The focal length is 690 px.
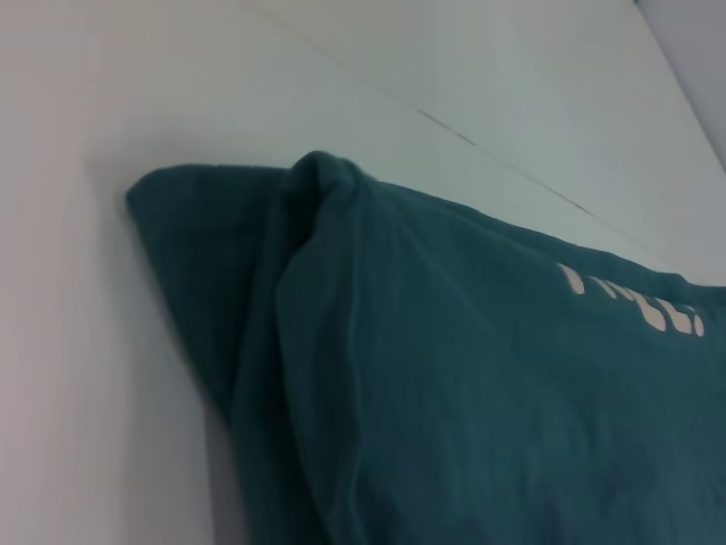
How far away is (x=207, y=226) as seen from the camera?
0.207m

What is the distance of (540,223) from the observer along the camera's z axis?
0.394m

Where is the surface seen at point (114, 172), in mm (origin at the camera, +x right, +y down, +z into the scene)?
(-69, -30, 200)

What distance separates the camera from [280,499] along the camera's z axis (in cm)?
18.2

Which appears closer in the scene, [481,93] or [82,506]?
[82,506]

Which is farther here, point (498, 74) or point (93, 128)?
point (498, 74)

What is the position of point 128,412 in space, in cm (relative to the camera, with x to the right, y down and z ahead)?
(-5.4, 3.3, 16.7)

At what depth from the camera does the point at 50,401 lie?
156 millimetres

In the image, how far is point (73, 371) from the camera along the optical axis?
16.3 cm

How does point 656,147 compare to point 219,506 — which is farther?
point 656,147

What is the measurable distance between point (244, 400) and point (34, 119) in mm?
96

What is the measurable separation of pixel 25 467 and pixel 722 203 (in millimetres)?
774

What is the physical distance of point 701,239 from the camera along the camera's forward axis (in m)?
0.622

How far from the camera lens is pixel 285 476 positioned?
185mm

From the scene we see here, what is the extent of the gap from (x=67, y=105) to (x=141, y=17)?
2.31 inches

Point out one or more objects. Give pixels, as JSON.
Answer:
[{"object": "shirt", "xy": [454, 387]}]

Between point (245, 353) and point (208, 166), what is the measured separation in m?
0.064

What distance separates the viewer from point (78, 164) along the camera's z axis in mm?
193
